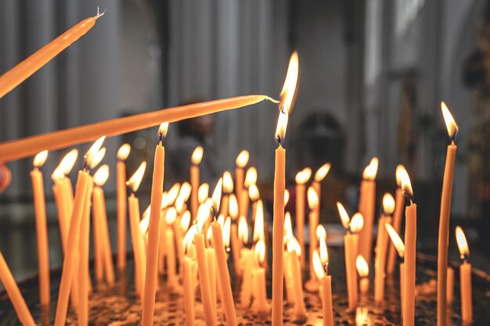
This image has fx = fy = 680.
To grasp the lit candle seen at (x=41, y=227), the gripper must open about 0.010m.
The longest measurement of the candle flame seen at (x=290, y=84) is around 0.053m.
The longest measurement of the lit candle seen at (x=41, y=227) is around 0.157m.
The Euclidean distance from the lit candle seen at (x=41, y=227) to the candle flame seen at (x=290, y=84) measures 0.317m.
